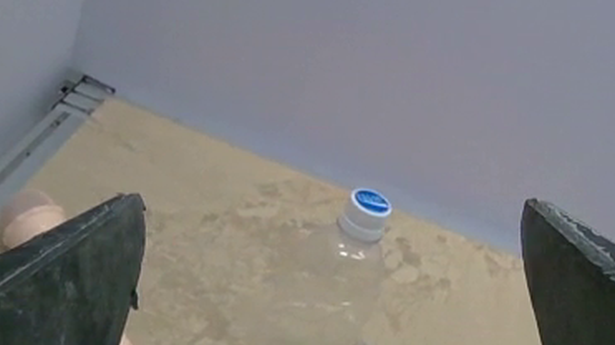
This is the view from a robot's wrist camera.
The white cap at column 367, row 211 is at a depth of 0.423 meters.
